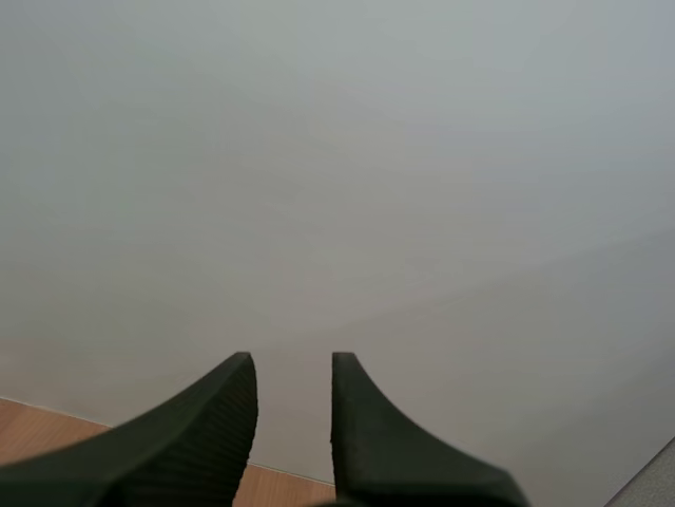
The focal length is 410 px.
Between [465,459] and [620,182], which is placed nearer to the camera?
[465,459]

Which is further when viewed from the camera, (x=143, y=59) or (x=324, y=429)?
(x=324, y=429)

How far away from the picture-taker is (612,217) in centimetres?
36.0

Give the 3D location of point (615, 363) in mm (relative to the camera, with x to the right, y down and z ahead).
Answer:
(299, 115, 440)

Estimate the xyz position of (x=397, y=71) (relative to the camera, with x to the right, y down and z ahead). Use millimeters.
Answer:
(45, -147, 322)

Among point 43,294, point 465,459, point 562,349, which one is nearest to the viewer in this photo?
point 465,459

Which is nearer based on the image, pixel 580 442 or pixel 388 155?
pixel 388 155

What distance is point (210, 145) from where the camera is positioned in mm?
372

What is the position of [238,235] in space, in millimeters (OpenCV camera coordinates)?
(-103, -23, 418)

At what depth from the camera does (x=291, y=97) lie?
34.2 centimetres

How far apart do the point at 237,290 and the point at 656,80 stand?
419 millimetres

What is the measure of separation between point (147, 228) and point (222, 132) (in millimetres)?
142

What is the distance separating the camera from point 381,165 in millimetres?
362

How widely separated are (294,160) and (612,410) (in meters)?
0.461

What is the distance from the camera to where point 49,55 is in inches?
13.76

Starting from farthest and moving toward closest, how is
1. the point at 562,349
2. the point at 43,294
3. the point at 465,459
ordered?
1. the point at 43,294
2. the point at 562,349
3. the point at 465,459

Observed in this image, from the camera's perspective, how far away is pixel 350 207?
38.6 centimetres

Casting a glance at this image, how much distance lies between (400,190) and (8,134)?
0.381 meters

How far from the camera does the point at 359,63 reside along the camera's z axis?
0.323m

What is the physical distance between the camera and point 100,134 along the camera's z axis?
1.248ft

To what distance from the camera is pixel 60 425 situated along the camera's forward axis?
0.617m

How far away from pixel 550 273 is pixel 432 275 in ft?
0.367

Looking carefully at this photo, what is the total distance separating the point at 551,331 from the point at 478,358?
0.082m
